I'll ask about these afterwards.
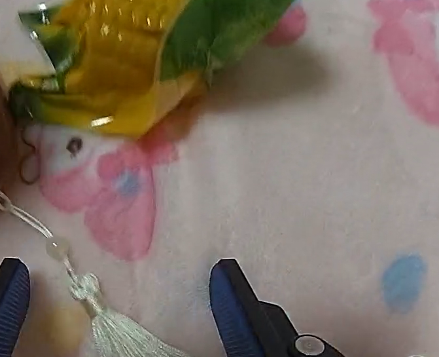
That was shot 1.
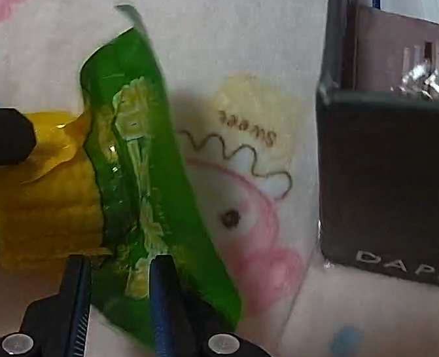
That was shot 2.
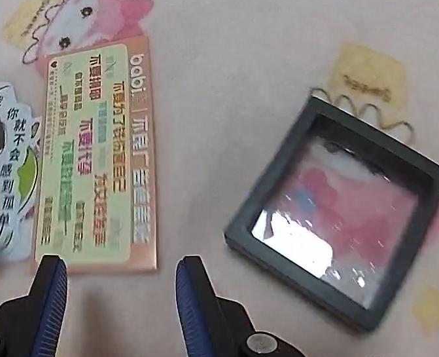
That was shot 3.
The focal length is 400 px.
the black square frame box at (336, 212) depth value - 15.7 cm
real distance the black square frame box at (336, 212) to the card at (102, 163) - 10.0 cm
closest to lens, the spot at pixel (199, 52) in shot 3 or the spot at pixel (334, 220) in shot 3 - the spot at pixel (334, 220) in shot 3
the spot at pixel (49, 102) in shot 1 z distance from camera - 13.1 cm
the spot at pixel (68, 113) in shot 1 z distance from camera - 13.2 cm
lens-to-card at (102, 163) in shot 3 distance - 16.6 cm
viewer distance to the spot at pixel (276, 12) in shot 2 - 17.8 cm
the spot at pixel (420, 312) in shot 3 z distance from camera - 14.2 cm
